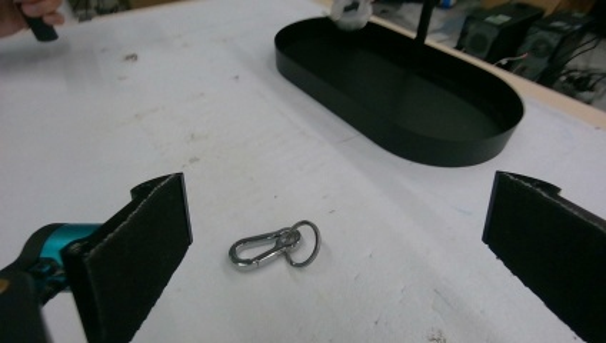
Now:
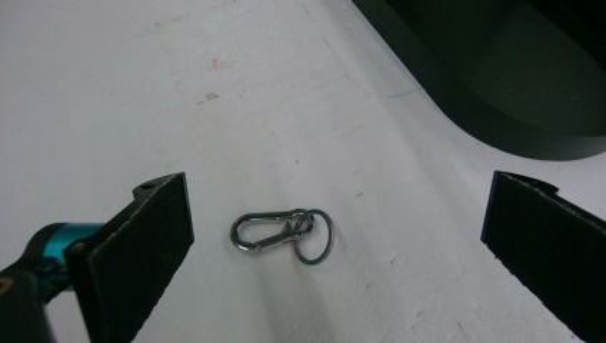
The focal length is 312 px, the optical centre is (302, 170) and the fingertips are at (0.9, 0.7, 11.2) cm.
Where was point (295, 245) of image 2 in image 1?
[287, 256]
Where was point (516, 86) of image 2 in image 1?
[427, 124]
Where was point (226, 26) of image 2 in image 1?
[198, 111]
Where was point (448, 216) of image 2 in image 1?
[404, 215]
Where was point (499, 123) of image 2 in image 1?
[422, 143]
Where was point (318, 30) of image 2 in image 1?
[273, 106]
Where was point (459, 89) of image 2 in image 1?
[388, 125]
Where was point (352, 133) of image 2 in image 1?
[315, 170]
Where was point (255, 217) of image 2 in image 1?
[248, 241]
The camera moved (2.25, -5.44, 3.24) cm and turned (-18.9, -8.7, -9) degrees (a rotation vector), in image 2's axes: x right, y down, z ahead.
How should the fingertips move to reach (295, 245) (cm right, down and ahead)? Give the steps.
Match in image 1: (287, 256)
Lens distortion: small
Without the rotation = (287, 256) rotated by (18.9, 8.7, 9) degrees = (330, 152)
Parallax in y = 152 − 245 = -93 px
Pixels from centre = 152 − 170 = -18 px
Depth = (focal length × move down − pixels from centre × move ahead) / parallax = (312 × (-5.44) − (-18) × 3.24) / (-93) = (-1697.28 − (-58.32)) / (-93) = -1638.96 / (-93) = 17.6 cm
Right of the camera = (x − centre x) × depth / focal length = (295 − 302) × 17.6 / 312 = -0.4 cm
Down from the camera = (y − centre y) × depth / focal length = (245 − 170) × 17.6 / 312 = 4.2 cm
From the fingertips = (right, down, depth) − fingertips = (-0.4, 4.2, 17.6) − (0.9, 0.7, 11.2) = (-1.3, 3.5, 6.4) cm
Between the fingers? no
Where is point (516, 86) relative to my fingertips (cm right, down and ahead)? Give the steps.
Match in image 1: (427, 124)
Lens distortion: small
Without the rotation = (427, 124) rotated by (18.9, 8.7, 9) degrees = (520, 30)
Parallax in y = 30 − 86 = -56 px
Pixels from centre = 30 − 170 = -140 px
Depth = (focal length × move down − pixels from centre × move ahead) / parallax = (312 × (-5.44) − (-140) × 3.24) / (-56) = (-1697.28 − (-453.6)) / (-56) = -1243.68 / (-56) = 22.2 cm
Right of the camera ≈ 15.4 cm
Down from the camera ≈ -6.1 cm
From the fingertips = (right, down, depth) − fingertips = (15.4, -6.1, 22.2) − (0.9, 0.7, 11.2) = (14.5, -6.8, 11.0) cm
Between the fingers? no
